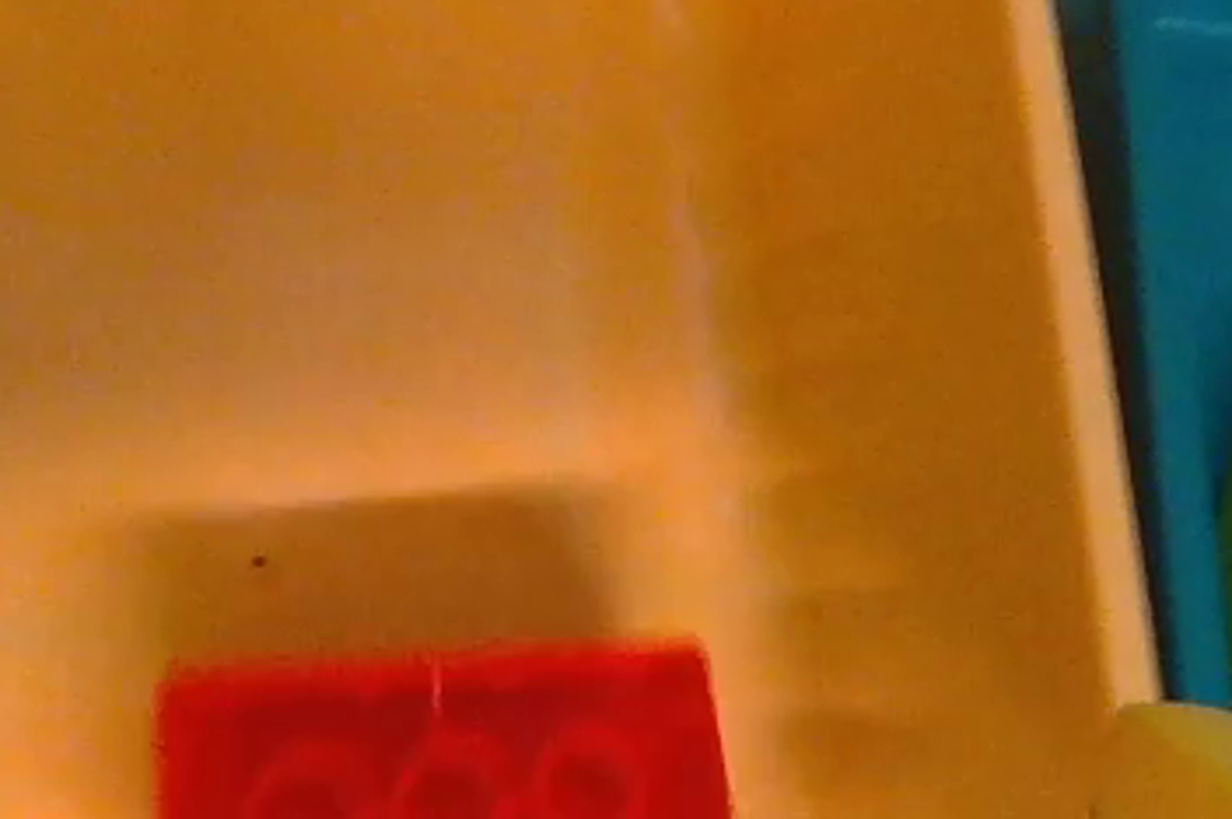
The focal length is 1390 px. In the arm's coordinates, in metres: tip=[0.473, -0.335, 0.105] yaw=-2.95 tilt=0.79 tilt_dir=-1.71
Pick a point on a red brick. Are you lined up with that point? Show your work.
Red brick: at (449, 803)
Spot straight below the gripper: (349, 731)
Error right in the image ≈ 0.011 m
Error up in the image ≈ -0.008 m
Image right, in the arm's axes = (cos(yaw), sin(yaw)) = (cos(-2.95), sin(-2.95)) = (-0.982, -0.190)
Image up, in the arm's axes = (-sin(yaw), cos(yaw)) = (0.190, -0.982)
Move = error right × image right + error up × image up = 0.011 × (-0.982, -0.190) + (-0.008) × (0.190, -0.982) = (-0.012, 0.006) m
Goal = tip + move = (0.473, -0.335) + (-0.012, 0.006) = (0.461, -0.329) m
Distance to move = √((-0.012)² + 0.006²) = 0.013 m
Lined up (within 0.02 m)? 0.013 < 0.02, so yes
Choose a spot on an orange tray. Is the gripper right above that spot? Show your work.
Orange tray: at (274, 120)
Spot straight below the gripper: (349, 731)
Error right in the image ≈ -0.008 m
Error up in the image ≈ 0.079 m
Image right, in the arm's axes = (cos(yaw), sin(yaw)) = (cos(-2.95), sin(-2.95)) = (-0.982, -0.190)
Image up, in the arm's axes = (-sin(yaw), cos(yaw)) = (0.190, -0.982)
Move = error right × image right + error up × image up = -0.008 × (-0.982, -0.190) + 0.079 × (0.190, -0.982) = (0.023, -0.076) m
Goal = tip + move = (0.473, -0.335) + (0.023, -0.076) = (0.496, -0.411) m
Distance to move = √(0.023² + (-0.076)²) = 0.079 m
Lined up (within 0.02 m)? 0.079 ≥ 0.02, so no
